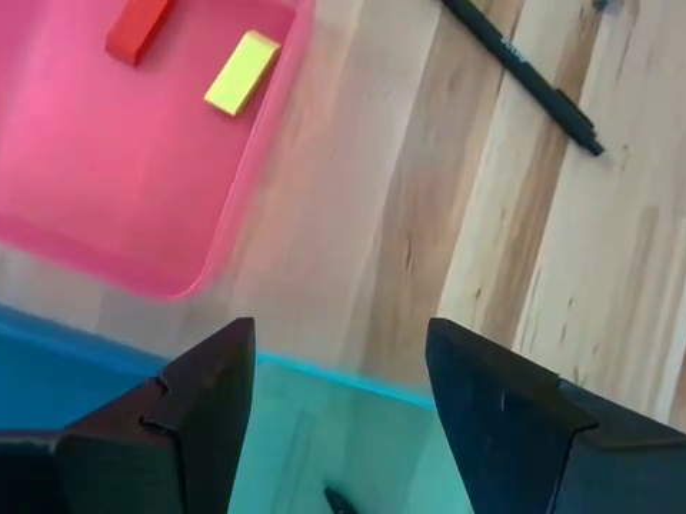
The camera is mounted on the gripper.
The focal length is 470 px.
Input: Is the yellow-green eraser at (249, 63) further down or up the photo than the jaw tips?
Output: Up.
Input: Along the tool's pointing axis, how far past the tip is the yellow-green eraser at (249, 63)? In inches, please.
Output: About 7.2 in.
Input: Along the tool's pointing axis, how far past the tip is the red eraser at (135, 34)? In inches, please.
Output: About 7.6 in.
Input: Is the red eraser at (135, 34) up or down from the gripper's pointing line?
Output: Up.
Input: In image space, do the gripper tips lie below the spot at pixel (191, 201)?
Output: Yes.
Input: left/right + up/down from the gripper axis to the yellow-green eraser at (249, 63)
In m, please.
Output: Left 0.043 m, up 0.071 m.
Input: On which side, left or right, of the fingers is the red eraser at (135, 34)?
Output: Left.
